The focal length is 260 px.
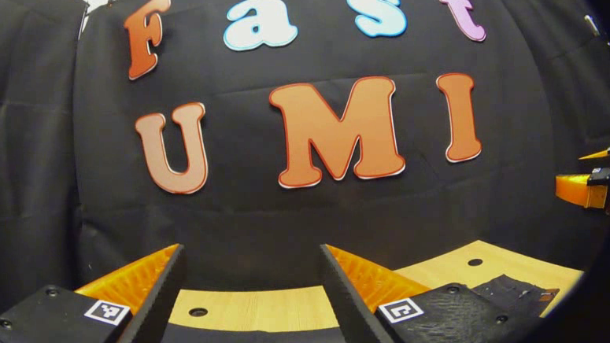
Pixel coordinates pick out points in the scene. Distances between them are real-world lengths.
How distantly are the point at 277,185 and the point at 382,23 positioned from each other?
0.64m

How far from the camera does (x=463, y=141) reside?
0.64m

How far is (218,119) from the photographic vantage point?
684 millimetres

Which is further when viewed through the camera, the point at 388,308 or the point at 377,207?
the point at 377,207

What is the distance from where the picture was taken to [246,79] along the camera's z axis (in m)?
0.67

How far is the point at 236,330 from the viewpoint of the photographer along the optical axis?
1.668ft

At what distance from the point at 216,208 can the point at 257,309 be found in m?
0.37

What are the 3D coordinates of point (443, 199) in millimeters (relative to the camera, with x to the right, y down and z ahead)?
(420, 106, 675)

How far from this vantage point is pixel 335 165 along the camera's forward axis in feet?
2.26

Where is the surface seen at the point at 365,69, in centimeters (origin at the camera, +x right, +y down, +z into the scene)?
(18.5, -31.5, 64.6)

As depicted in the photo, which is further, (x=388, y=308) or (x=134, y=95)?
(x=134, y=95)

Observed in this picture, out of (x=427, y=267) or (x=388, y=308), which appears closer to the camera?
(x=388, y=308)

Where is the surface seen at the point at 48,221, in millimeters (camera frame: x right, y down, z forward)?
(-816, 240, 493)

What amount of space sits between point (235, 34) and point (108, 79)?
0.53 metres

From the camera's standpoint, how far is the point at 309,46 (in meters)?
0.65

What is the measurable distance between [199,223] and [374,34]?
0.85m

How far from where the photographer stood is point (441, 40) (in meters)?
0.61

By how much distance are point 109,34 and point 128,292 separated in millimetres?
1116

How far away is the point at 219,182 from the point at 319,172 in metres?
0.29

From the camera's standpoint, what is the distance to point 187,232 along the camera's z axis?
0.74 m

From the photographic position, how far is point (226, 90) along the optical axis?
0.67m
